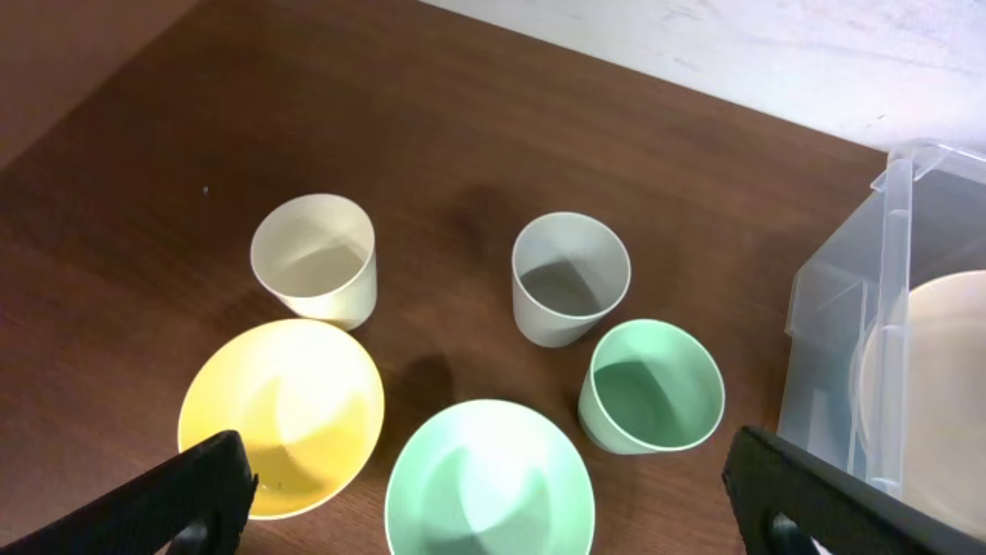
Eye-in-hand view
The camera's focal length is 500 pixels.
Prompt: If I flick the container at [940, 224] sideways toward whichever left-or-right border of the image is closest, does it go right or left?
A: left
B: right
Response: B

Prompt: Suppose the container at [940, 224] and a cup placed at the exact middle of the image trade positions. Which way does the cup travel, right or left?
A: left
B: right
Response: B

